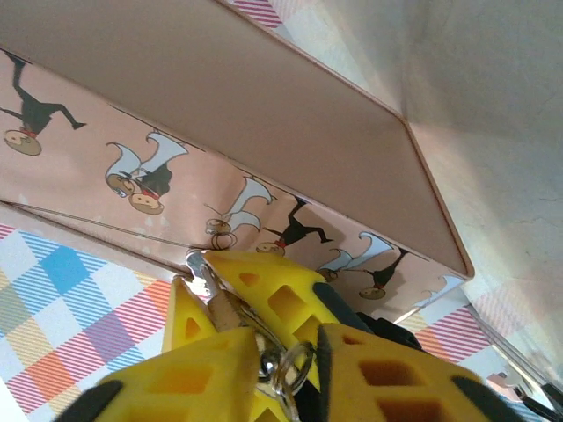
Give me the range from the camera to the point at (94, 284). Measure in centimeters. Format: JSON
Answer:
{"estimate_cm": 72.5}
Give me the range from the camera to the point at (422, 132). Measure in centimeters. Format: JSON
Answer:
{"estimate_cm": 27.3}
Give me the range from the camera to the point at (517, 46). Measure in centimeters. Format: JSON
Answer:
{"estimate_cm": 12.6}
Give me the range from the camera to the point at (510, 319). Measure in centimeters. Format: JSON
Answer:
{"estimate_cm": 37.5}
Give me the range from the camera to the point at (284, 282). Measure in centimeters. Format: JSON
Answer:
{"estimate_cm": 11.1}
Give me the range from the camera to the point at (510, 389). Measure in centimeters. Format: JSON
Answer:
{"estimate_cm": 50.1}
